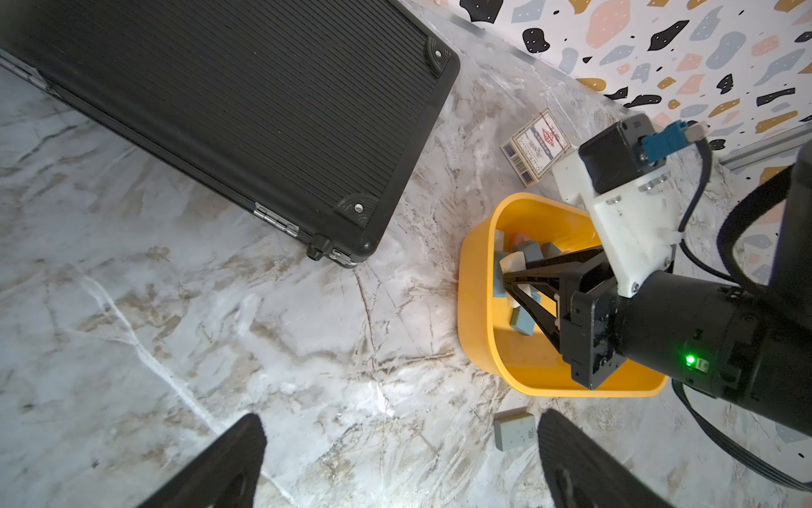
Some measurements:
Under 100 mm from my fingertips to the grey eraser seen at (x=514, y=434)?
no
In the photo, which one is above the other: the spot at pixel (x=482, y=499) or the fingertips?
the fingertips
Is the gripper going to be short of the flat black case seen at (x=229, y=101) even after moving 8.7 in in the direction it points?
no
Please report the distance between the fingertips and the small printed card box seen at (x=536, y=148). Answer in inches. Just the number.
13.6
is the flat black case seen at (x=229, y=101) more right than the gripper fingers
no
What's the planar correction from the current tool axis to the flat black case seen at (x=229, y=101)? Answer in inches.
left: 4.3 and up: 3.6
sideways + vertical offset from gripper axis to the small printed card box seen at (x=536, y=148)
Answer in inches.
right: 6.4 and up: 1.9
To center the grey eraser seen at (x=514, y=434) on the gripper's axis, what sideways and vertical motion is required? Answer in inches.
right: 4.4 and down: 7.1
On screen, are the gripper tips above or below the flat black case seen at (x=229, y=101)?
below
